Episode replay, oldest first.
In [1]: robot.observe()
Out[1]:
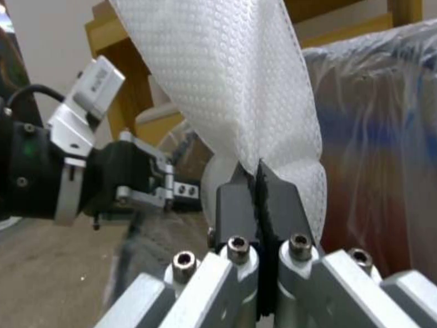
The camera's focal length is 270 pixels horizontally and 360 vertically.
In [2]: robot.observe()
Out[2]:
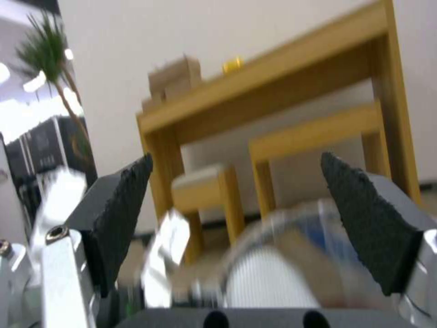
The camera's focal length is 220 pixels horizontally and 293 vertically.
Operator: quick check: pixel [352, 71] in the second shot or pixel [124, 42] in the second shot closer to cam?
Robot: pixel [352, 71] in the second shot
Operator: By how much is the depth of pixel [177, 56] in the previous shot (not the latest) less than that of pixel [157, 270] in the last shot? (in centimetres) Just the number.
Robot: 6.0
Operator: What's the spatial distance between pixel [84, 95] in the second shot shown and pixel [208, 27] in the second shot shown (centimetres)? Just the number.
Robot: 137.3
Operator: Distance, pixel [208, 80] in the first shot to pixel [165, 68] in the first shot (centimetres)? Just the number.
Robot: 2.6
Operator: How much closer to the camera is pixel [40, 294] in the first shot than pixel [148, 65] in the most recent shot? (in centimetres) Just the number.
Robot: 70.9
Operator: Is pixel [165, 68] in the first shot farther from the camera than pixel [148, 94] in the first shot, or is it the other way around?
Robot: pixel [148, 94] in the first shot
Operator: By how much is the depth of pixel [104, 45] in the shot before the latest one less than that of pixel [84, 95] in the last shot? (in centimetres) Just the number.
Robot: 85.9
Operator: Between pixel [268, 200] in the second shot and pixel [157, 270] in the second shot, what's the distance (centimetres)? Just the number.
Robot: 115.0
